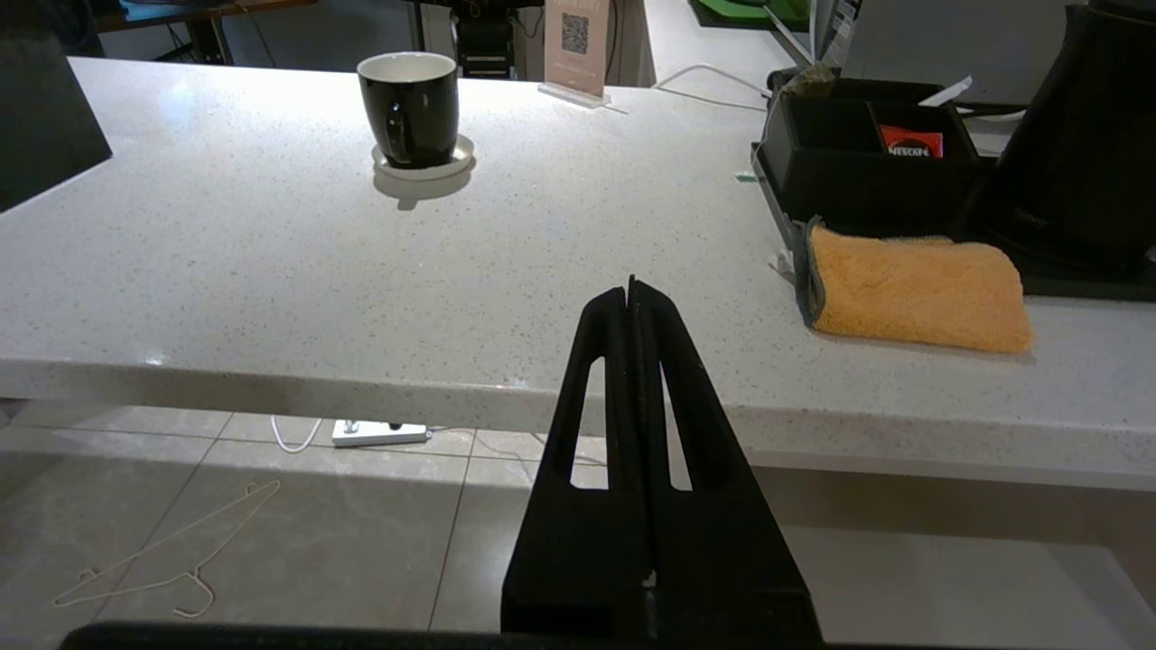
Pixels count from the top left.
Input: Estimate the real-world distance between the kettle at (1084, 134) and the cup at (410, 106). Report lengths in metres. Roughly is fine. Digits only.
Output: 0.55
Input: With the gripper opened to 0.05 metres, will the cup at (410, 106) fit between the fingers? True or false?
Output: false
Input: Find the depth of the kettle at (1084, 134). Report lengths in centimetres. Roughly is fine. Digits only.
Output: 45
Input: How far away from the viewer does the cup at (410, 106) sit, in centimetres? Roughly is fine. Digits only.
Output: 51
